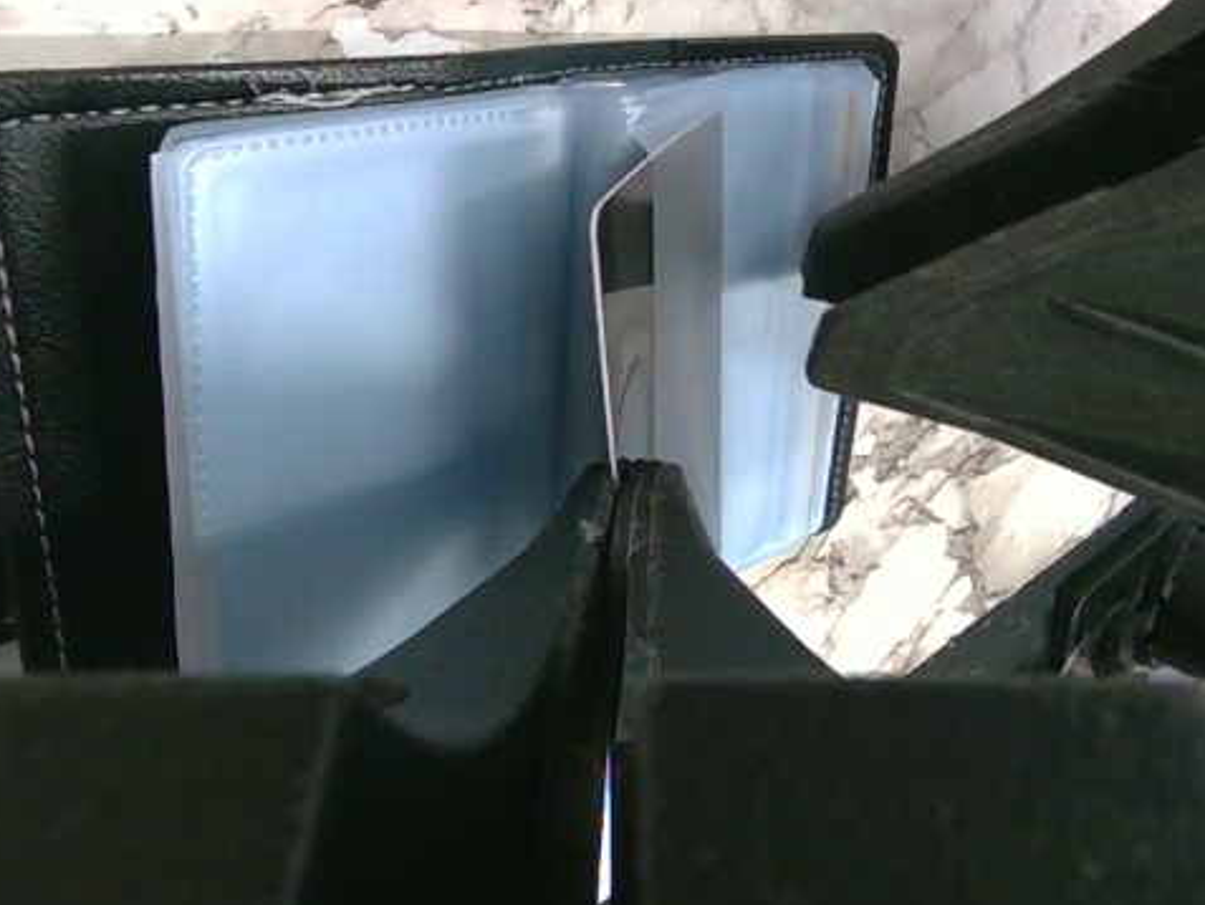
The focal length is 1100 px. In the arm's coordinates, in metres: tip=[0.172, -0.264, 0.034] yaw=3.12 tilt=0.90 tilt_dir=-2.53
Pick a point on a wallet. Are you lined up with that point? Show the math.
Wallet: pixel (365, 289)
Going straight down, the gripper lands at: (550, 446)
Error right in the image ≈ -0.030 m
Error up in the image ≈ 0.033 m
Image right, in the arm's axes = (cos(yaw), sin(yaw)) = (cos(3.12), sin(3.12)) = (-1.000, 0.022)
Image up, in the arm's axes = (-sin(yaw), cos(yaw)) = (-0.022, -1.000)
Move = error right · image right + error up · image up = -0.030 · (-1.000, 0.022) + 0.033 · (-0.022, -1.000) = (0.029, -0.034) m
Goal = tip + move = (0.172, -0.264) + (0.029, -0.034) = (0.201, -0.298) m
Distance to move = √(0.029² + (-0.034)²) = 0.045 m
Lined up (within 0.02 m)? 0.045 ≥ 0.02, so no
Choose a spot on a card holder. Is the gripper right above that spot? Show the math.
Card holder: pixel (46, 132)
Going straight down, the gripper lands at: (550, 446)
Error right in the image ≈ -0.057 m
Error up in the image ≈ 0.054 m
Image right, in the arm's axes = (cos(yaw), sin(yaw)) = (cos(3.12), sin(3.12)) = (-1.000, 0.022)
Image up, in the arm's axes = (-sin(yaw), cos(yaw)) = (-0.022, -1.000)
Move = error right · image right + error up · image up = -0.057 · (-1.000, 0.022) + 0.054 · (-0.022, -1.000) = (0.056, -0.055) m
Goal = tip + move = (0.172, -0.264) + (0.056, -0.055) = (0.228, -0.319) m
Distance to move = √(0.056² + (-0.055)²) = 0.078 m
Lined up (within 0.02 m)? 0.078 ≥ 0.02, so no
